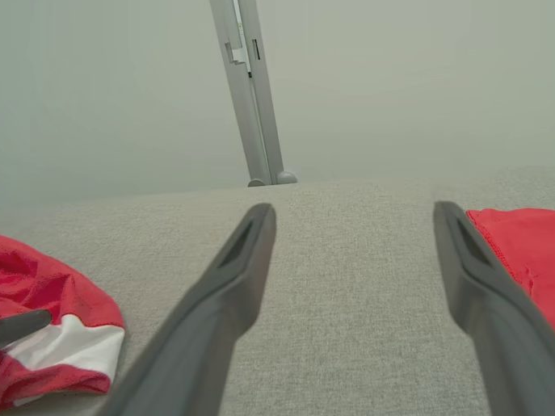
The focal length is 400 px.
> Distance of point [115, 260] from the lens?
roughly 39.2 centimetres
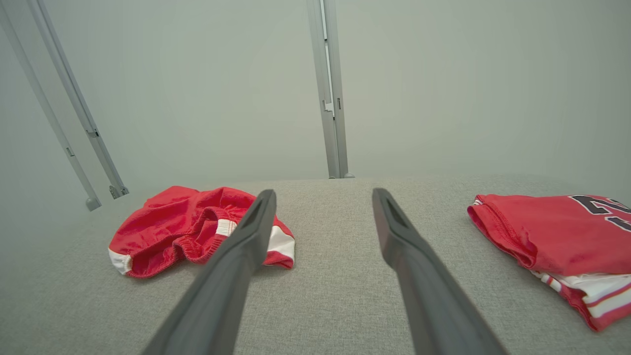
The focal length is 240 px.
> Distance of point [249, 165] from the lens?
roughly 93.6 centimetres
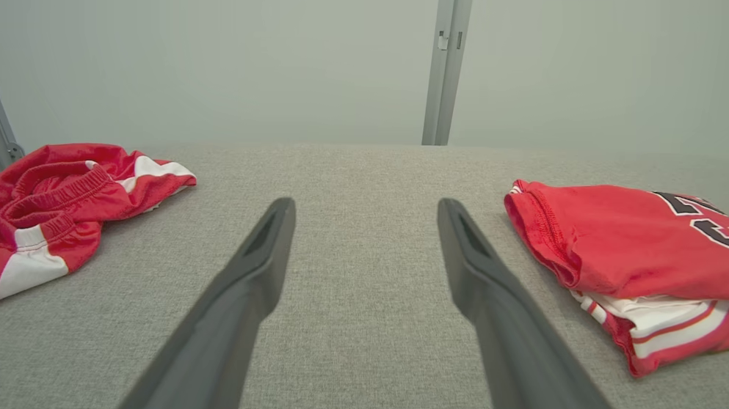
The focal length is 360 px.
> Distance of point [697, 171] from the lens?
roughly 49.7 centimetres
